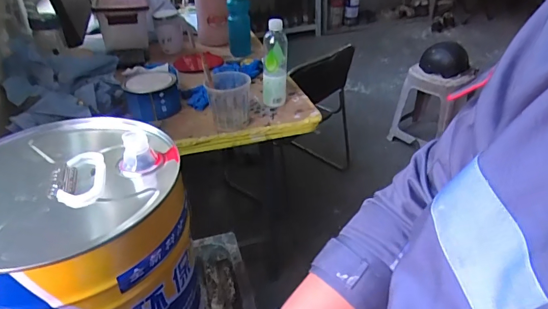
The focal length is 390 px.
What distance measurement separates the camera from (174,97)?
99.4 cm

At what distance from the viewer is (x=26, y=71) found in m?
0.993

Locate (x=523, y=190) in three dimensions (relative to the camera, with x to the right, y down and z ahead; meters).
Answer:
(0.147, 0.021, 0.231)

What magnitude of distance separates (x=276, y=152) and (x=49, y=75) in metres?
1.146

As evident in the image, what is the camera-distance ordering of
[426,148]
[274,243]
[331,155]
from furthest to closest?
[331,155], [274,243], [426,148]

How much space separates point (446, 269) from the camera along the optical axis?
0.271m

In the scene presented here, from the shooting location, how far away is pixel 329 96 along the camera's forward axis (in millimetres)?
1741

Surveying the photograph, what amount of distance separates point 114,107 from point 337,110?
111.5cm

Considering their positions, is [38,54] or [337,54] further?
[337,54]

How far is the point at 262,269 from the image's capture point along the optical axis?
63.98 inches

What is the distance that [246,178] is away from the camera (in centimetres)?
201.9

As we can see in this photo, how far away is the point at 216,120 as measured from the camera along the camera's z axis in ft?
3.091

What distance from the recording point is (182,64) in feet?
4.647

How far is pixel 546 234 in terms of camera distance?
21.5 cm

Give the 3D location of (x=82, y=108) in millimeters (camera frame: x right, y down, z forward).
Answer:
(-453, -108, 927)

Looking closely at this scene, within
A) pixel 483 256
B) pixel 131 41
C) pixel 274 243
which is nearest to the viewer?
pixel 483 256

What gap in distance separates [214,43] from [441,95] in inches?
42.70

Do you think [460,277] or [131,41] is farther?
[131,41]

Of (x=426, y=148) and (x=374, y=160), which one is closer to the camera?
(x=426, y=148)

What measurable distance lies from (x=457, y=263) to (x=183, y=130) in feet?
2.709

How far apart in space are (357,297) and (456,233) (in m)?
0.137

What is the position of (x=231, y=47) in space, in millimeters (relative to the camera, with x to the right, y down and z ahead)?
(-147, -373, 1370)

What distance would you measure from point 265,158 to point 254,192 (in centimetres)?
21.2
